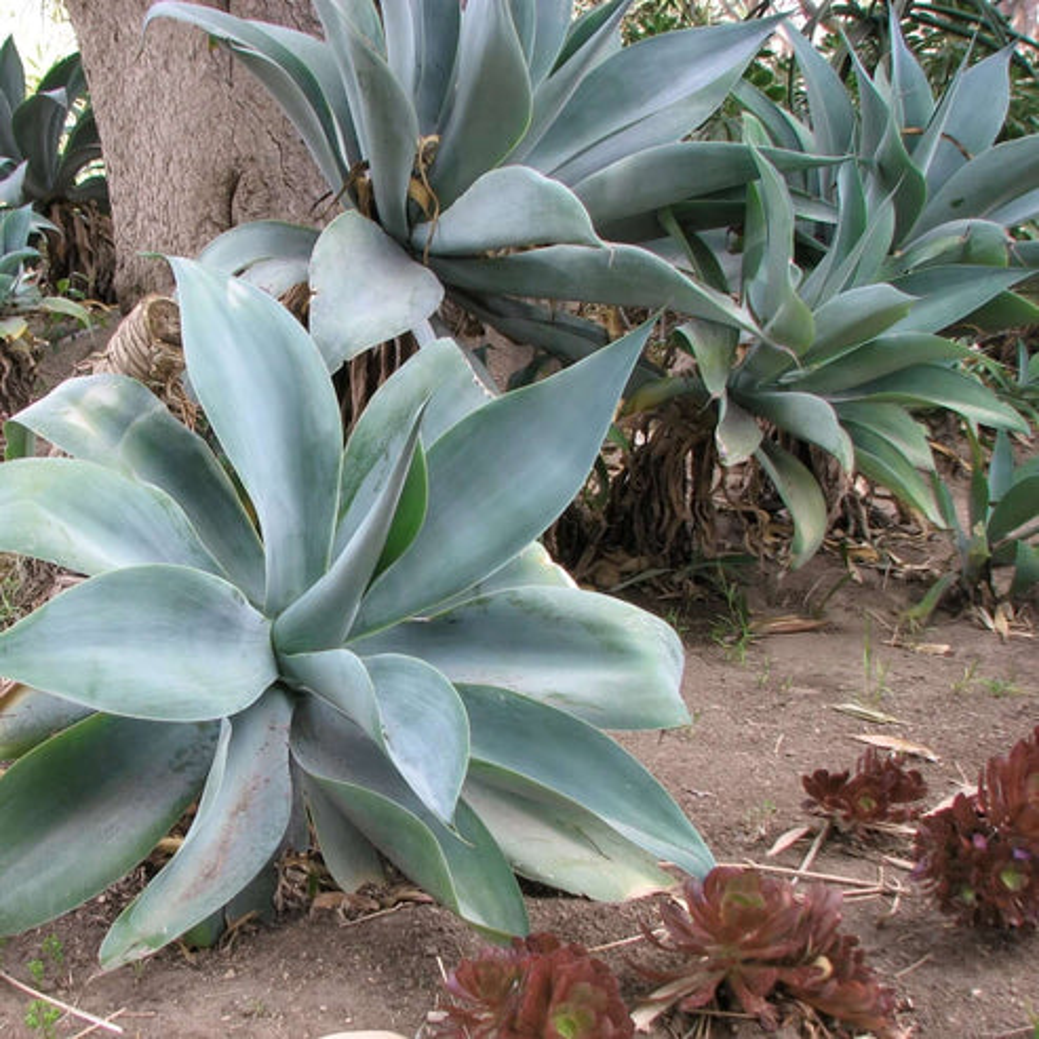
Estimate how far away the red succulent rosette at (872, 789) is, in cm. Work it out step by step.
Endpoints: (806, 803), (925, 779)
Physical size ≈ 14.8 cm
Size in the image = √((925 − 806)² + (803 − 779)²) = 121 px
Focal length ≈ 1120 px
Depth = focal length × physical size / size in the image = 1120 × 14.8 / 121 = 137.0 cm
